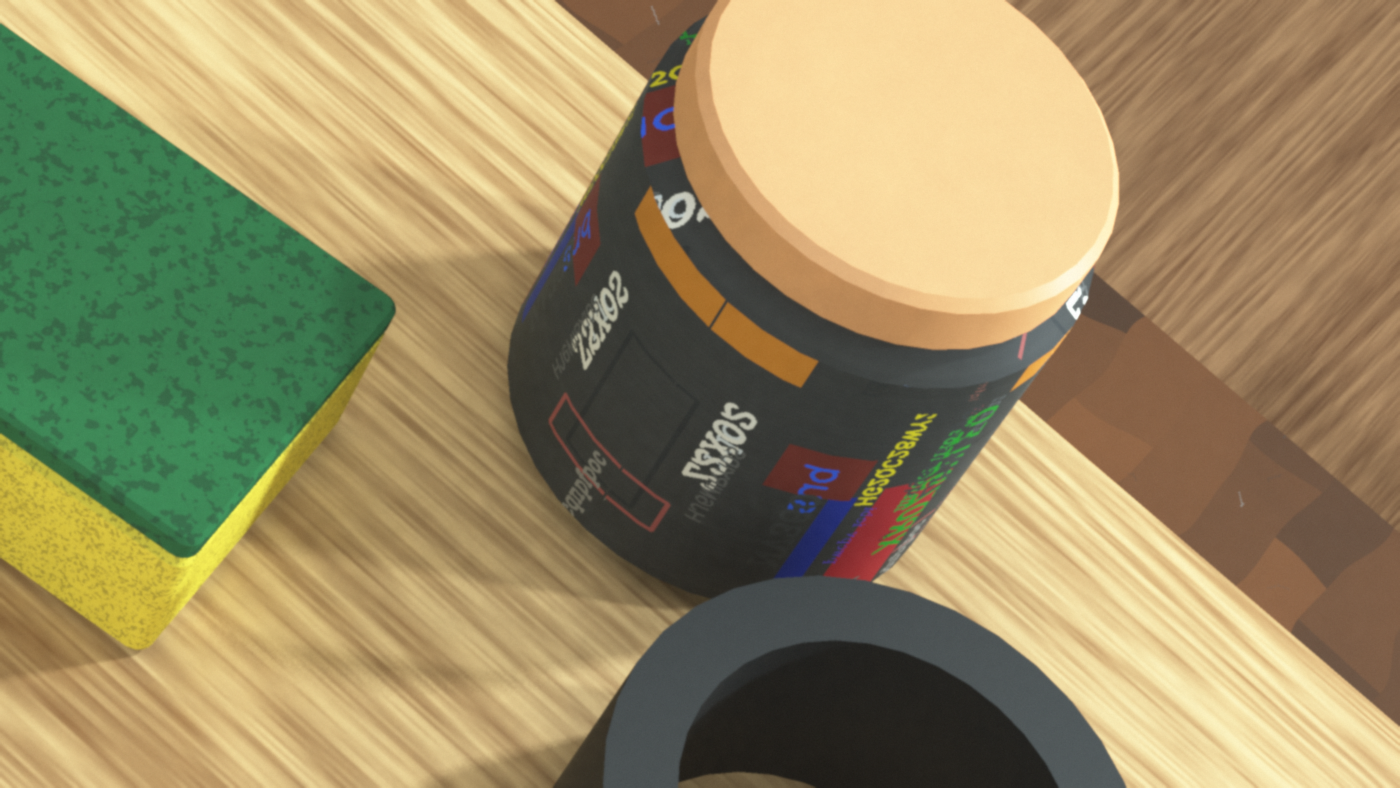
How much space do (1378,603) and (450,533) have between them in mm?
655

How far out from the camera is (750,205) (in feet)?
2.489

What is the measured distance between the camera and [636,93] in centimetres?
90.2

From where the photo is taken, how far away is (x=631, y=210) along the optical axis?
0.785 metres

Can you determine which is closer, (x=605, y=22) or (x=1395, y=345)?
(x=605, y=22)

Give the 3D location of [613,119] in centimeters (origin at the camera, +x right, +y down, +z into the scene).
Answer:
(-1.8, -5.6, 89.5)

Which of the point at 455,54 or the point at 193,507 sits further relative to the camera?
the point at 455,54

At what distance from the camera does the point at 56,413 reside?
757mm

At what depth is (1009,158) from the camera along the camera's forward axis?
2.576 feet

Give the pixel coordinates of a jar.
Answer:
[811, 284]

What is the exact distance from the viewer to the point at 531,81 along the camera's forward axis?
0.893 metres

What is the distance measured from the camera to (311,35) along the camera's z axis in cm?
87.9

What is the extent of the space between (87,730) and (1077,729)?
177 millimetres

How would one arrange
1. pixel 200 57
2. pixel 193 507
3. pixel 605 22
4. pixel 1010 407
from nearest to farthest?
1. pixel 193 507
2. pixel 1010 407
3. pixel 200 57
4. pixel 605 22

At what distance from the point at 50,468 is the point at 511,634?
0.101 metres

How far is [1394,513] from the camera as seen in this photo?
273.2 centimetres

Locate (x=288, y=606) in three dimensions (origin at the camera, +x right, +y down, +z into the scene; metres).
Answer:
(-0.075, 0.039, 0.798)

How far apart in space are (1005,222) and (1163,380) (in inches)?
26.41
